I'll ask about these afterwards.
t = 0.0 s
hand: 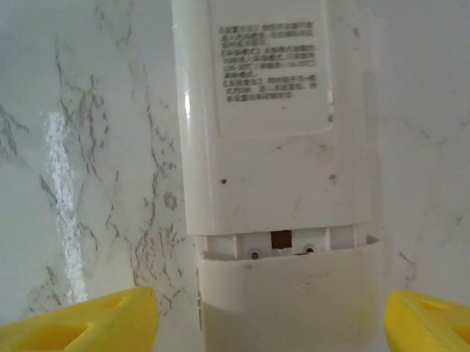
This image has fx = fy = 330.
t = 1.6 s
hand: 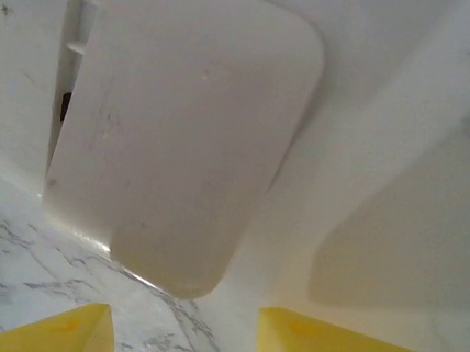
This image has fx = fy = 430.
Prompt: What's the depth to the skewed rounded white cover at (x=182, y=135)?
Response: Depth: 3.0 in.

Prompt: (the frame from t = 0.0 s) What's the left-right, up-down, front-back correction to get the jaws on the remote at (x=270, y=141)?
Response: I'd say 0.0 in left, 1.7 in up and 0.6 in forward.

